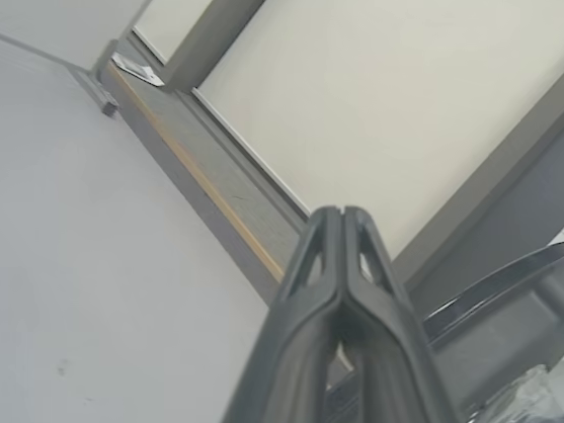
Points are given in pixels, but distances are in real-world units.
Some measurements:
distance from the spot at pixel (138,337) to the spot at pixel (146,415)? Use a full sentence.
A straight line from the spot at pixel (138,337) to the spot at pixel (146,415) would be 0.19 meters long.
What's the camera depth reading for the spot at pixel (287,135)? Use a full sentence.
The camera depth at the spot at pixel (287,135) is 1.92 meters.
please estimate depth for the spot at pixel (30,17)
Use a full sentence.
The z-distance from the camera to the spot at pixel (30,17) is 1.79 meters.
